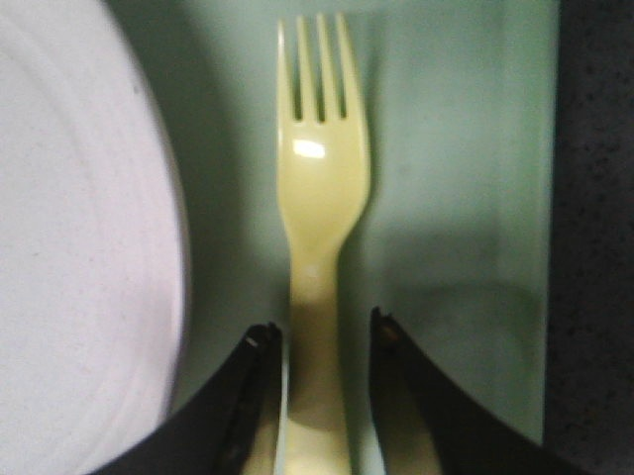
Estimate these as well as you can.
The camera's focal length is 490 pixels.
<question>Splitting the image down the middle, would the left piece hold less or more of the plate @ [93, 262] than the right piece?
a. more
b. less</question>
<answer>a.</answer>
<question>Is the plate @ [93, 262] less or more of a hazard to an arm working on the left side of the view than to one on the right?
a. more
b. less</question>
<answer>a.</answer>
